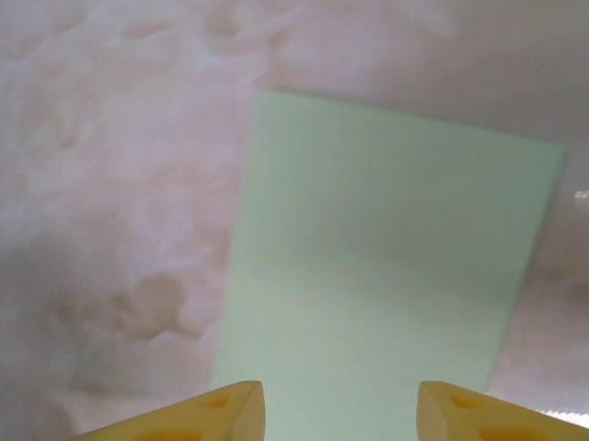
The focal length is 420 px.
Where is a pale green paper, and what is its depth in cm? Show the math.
Location: (387, 225)
Edge pixels: (227, 285), (503, 336)
Size in the image = √((503 − 227)² + (336 − 285)²) = 281 px
True size ≈ 9.4 cm
Distance = focal length × true size / size in the image = 420 × 9.4 / 281 = 14.0 cm
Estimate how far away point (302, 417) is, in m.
0.15
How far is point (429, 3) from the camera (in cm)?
11.7
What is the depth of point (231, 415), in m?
0.07
